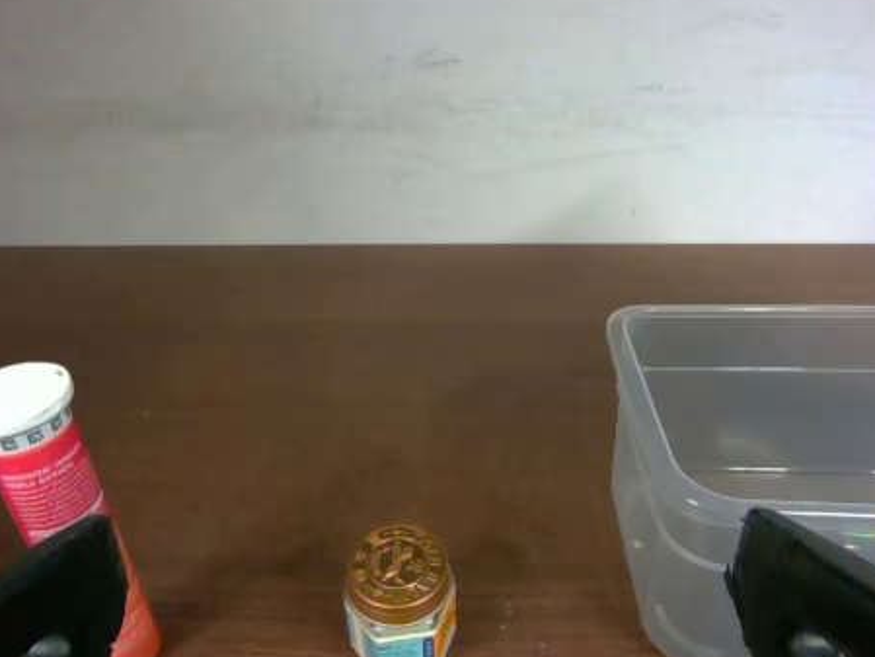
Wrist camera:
Q: With sorted(objs, key=lambda o: -o.x), would the container @ (858,418) appear after or before a detection at the image's centre column?
A) before
B) after
A: A
Q: On which side should I place a label so it stays clear of the container @ (858,418), left or right?
A) left
B) right
A: A
